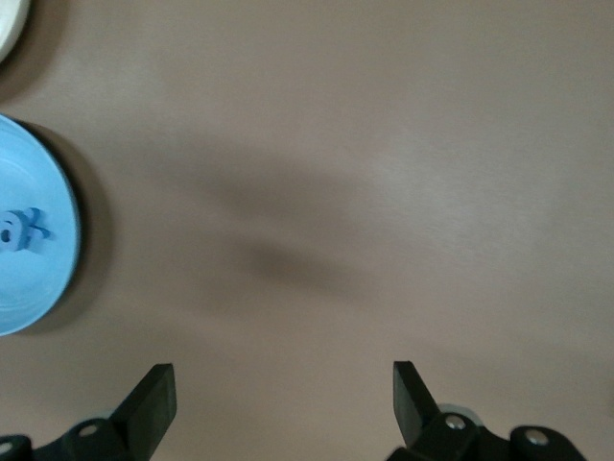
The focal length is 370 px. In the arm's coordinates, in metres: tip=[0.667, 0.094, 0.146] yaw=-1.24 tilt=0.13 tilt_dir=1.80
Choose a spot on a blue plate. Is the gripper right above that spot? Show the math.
Blue plate: pixel (39, 215)
Where the gripper would land: (316, 285)
Gap right in the image ≈ -0.245 m
Gap up in the image ≈ 0.060 m
Image right, in the arm's axes = (cos(yaw), sin(yaw)) = (cos(-1.24), sin(-1.24)) = (0.325, -0.946)
Image up, in the arm's axes = (-sin(yaw), cos(yaw)) = (0.946, 0.325)
Move = gap right * image right + gap up * image up = -0.245 * (0.325, -0.946) + 0.060 * (0.946, 0.325) = (-0.023, 0.251) m
New position = tip + move = (0.667, 0.094) + (-0.023, 0.251) = (0.644, 0.345) m
Length of the move = sqrt((-0.023)^2 + 0.251^2) = 0.252 m
Lined up (within 0.02 m)? 0.252 >= 0.02, so no
